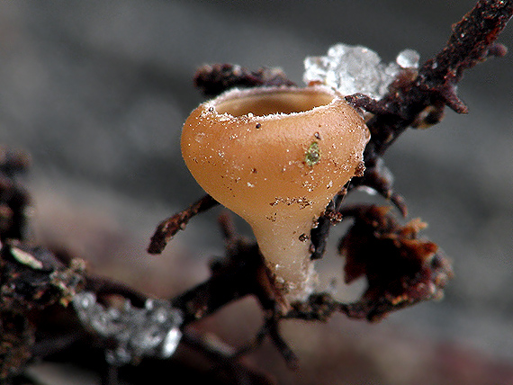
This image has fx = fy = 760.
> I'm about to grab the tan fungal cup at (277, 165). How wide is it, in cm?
1.1 centimetres
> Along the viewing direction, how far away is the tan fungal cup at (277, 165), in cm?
3.9 centimetres
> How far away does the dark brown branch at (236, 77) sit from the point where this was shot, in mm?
50 millimetres
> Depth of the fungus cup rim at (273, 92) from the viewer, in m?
0.047 metres
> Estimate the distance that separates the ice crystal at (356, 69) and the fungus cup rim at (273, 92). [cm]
0.5 centimetres
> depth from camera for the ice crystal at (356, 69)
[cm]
4.8 centimetres
